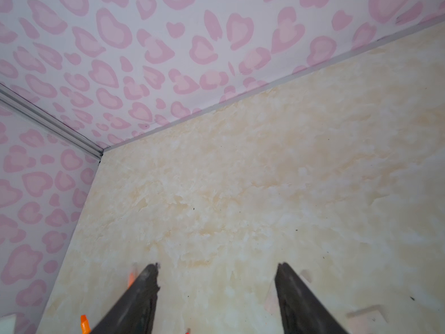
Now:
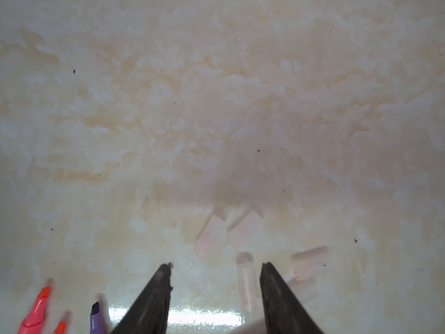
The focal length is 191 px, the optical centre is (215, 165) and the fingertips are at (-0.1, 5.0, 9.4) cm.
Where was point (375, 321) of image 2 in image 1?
out of view
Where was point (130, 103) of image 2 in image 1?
[218, 218]
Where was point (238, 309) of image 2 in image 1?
out of view
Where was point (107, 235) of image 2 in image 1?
[214, 299]
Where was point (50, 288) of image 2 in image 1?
out of view
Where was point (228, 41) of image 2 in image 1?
[263, 169]
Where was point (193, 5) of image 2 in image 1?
[242, 158]
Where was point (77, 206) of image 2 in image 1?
[198, 281]
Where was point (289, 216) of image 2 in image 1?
[334, 278]
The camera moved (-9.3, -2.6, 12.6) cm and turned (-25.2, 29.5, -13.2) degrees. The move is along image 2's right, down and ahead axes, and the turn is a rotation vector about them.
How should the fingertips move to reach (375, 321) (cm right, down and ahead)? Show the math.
Same point in image 1: out of view, so can't triangulate
Depth by eye ≈ 18.9 cm
Right of the camera ≈ 15.9 cm
Down from the camera ≈ 14.5 cm
Offset = (right, down, depth) − fingertips = (15.9, 14.5, 18.9) − (-0.1, 5.0, 9.4) = (16.0, 9.5, 9.5) cm
Would closing now pinch that exact spot? no
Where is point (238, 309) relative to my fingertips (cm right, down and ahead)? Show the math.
Same point in image 1: out of view, so can't triangulate
Depth by eye ≈ 18.0 cm
Right of the camera ≈ 2.2 cm
Down from the camera ≈ 12.7 cm
Offset = (right, down, depth) − fingertips = (2.2, 12.7, 18.0) − (-0.1, 5.0, 9.4) = (2.3, 7.7, 8.6) cm
Would closing now pinch that exact spot? no
